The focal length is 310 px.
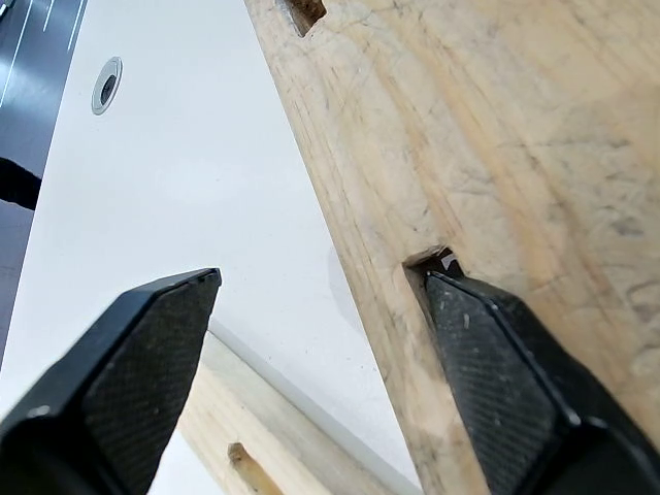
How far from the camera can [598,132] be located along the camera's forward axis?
0.076 m

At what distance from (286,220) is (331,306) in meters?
0.047

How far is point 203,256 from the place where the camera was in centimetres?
17.3

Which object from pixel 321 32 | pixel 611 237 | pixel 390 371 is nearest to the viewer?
pixel 611 237

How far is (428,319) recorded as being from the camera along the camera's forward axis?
90 millimetres

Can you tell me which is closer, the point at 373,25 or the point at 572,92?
the point at 572,92

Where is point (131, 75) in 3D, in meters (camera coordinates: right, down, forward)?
(-0.170, -0.162, 0.268)

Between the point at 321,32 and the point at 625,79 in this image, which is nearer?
the point at 625,79

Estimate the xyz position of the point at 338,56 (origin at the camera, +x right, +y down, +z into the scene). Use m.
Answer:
(0.003, -0.077, 0.116)

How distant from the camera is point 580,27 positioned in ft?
0.266

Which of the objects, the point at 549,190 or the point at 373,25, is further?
the point at 373,25

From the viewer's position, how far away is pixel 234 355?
0.475 feet

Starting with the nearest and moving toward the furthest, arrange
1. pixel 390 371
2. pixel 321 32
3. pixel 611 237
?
1. pixel 611 237
2. pixel 390 371
3. pixel 321 32

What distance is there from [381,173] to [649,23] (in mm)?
75

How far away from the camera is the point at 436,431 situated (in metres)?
0.084

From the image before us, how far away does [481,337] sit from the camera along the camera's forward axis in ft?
0.222

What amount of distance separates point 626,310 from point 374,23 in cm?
11.5

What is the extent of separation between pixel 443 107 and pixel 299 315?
96 millimetres

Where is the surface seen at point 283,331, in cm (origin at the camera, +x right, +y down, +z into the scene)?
(-2.1, 3.1, 14.2)

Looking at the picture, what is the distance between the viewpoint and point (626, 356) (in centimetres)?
6.7

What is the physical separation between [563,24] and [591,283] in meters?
0.070

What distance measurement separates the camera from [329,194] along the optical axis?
111 millimetres

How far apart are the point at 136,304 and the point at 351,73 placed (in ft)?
0.334
